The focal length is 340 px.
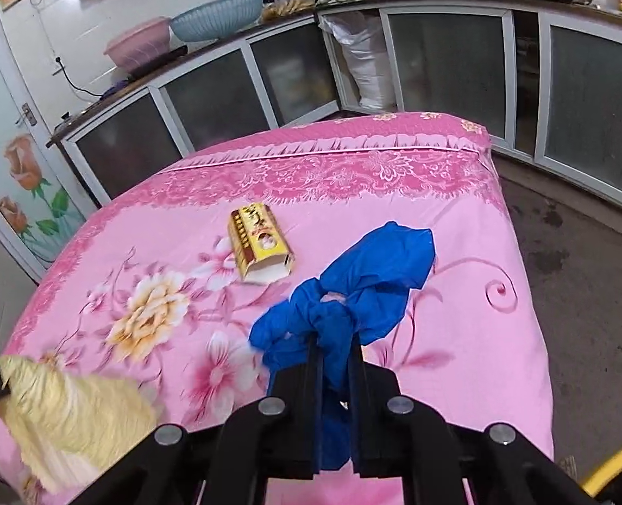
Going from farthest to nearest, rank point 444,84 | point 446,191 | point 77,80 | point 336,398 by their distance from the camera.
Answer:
point 77,80, point 444,84, point 446,191, point 336,398

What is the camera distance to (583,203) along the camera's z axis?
2.968ft

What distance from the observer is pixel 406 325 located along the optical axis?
288mm

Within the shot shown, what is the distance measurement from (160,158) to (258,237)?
127.3 centimetres

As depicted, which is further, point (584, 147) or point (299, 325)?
point (584, 147)

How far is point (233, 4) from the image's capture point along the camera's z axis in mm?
1270

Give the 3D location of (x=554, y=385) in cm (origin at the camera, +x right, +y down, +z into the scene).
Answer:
(59.2, 32.9, 60.8)

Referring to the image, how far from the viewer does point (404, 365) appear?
0.262m

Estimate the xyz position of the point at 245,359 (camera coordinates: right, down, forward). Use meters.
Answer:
(-0.065, 0.104, 0.310)

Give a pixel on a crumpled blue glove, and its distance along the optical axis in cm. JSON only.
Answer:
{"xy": [359, 277], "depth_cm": 11.6}

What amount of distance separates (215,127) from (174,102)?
0.249m

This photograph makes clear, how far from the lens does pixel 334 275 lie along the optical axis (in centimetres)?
12.6

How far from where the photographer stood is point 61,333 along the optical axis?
413mm

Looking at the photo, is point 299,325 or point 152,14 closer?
point 299,325

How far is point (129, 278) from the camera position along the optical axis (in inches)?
18.03

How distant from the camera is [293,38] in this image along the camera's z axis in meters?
1.460

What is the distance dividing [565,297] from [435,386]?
0.819 m

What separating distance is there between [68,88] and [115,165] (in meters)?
0.708
